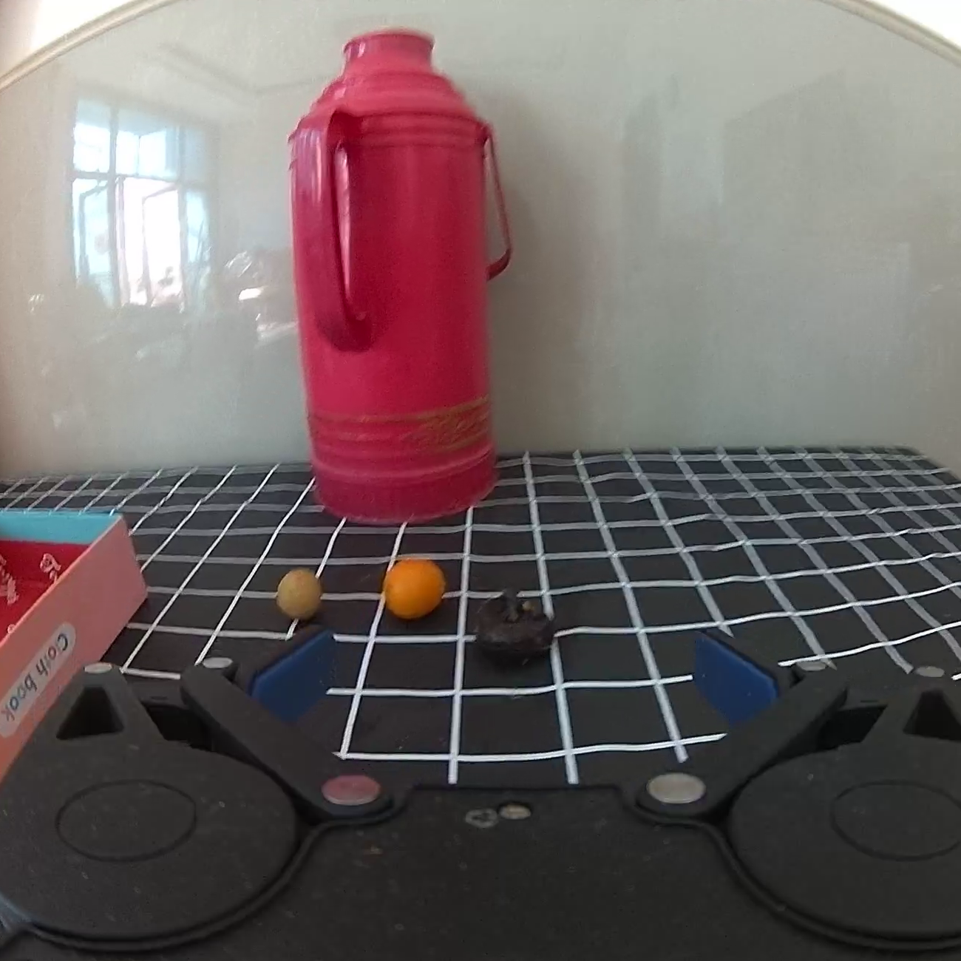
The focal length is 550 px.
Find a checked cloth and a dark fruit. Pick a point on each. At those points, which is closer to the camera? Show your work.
Checked cloth: pixel (789, 562), depth ≈ 32.4 cm
Dark fruit: pixel (513, 630), depth ≈ 24.8 cm
Comparison: 24.8 < 32.4
Answer: dark fruit
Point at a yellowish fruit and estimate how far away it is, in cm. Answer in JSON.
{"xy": [299, 591], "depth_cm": 26.9}
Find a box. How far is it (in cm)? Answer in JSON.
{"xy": [79, 591], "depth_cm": 21.3}
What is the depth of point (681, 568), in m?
0.32
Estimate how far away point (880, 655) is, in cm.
23.7
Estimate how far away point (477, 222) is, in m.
0.34
